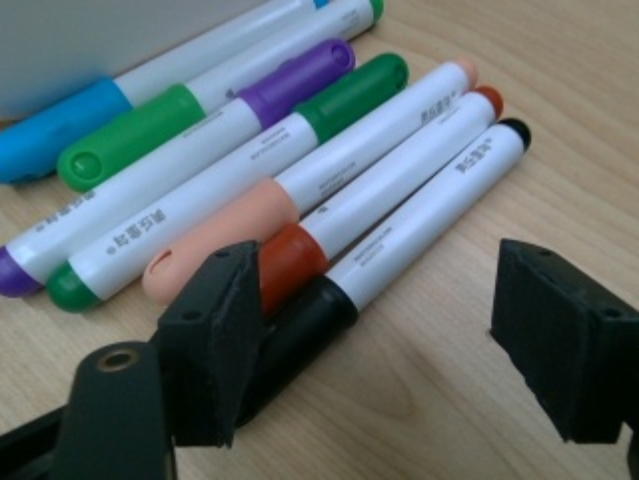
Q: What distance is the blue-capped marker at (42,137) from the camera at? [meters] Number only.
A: 0.136
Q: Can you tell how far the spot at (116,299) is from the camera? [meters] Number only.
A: 0.131
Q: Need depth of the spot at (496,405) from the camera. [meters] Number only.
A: 0.120
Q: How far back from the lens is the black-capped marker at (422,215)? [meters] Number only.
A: 0.128
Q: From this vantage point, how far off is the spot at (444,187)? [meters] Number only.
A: 0.132
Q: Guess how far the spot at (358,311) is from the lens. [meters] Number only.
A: 0.120
